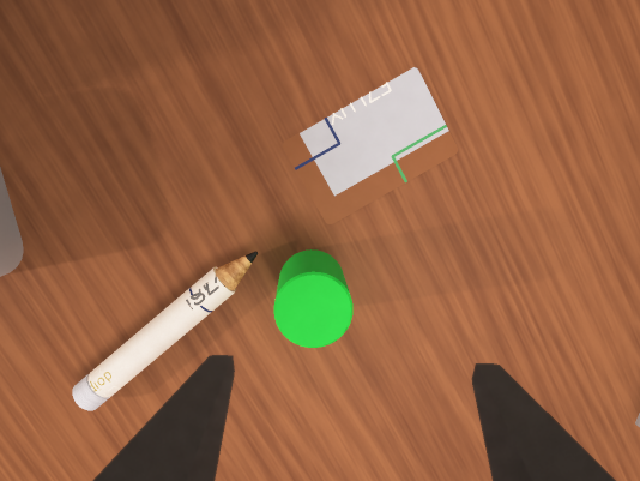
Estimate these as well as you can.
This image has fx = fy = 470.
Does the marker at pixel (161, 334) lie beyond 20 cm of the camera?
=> yep
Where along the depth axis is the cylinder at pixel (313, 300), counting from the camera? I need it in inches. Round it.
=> 9 in
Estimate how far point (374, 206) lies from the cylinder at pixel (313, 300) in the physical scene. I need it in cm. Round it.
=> 7 cm
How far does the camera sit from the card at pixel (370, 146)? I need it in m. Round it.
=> 0.26 m
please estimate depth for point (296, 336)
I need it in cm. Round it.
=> 23 cm
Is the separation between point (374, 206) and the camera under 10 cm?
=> nope
